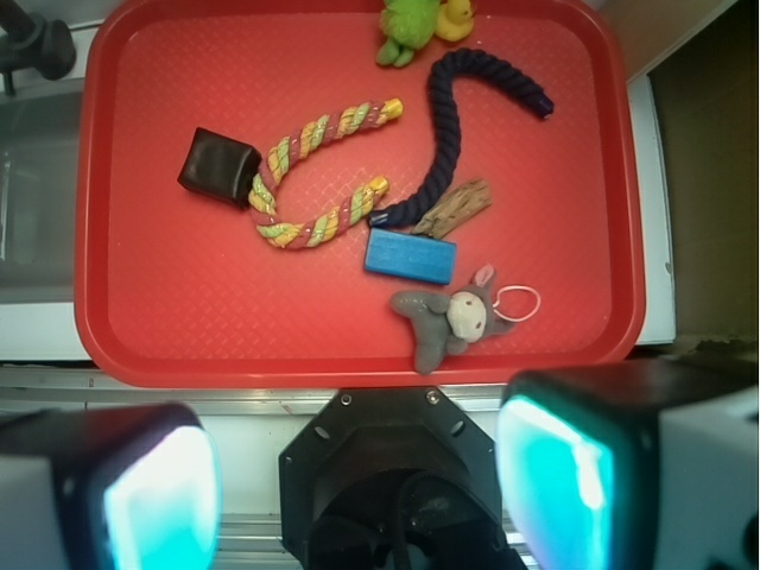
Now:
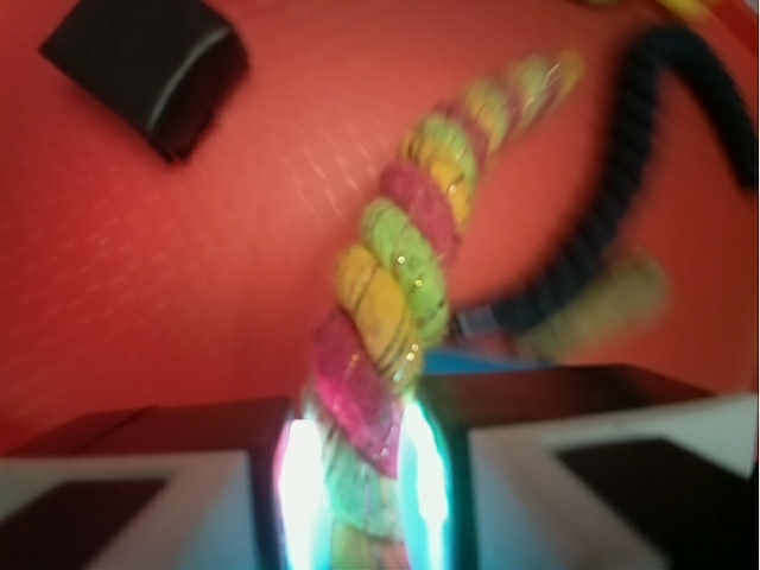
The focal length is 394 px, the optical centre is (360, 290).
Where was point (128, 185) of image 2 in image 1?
[226, 227]
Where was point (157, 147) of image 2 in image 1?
[237, 204]
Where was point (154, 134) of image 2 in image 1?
[236, 198]
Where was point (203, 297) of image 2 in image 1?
[273, 266]
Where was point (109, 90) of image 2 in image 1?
[213, 187]
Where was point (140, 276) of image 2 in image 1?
[242, 265]
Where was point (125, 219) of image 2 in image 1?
[228, 242]
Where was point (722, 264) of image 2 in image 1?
[541, 164]
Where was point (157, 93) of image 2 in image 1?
[232, 182]
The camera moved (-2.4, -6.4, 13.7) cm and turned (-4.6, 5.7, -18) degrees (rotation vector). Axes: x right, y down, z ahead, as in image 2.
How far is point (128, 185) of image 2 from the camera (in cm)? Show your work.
Match in image 1: (226, 227)
Lens distortion: too large to triangulate
Depth by eye ~ 12.4 cm
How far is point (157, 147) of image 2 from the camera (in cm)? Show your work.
Match in image 1: (237, 204)
Lens distortion: small
With the camera's turn undone = (237, 204) rotated by (4.6, -5.7, 18) degrees = (230, 125)
Disparity in x = 230 - 157 = 73 px
Pixels from centre = 230 - 360 = -130 px
Depth = (focal length * move right - pixels from centre * move ahead) / disparity = (394 * (-2.4) - (-130) * 13.7) / 73 = (-945.6 - (-1781)) / 73 = 835.4 / 73 = 11.4 cm
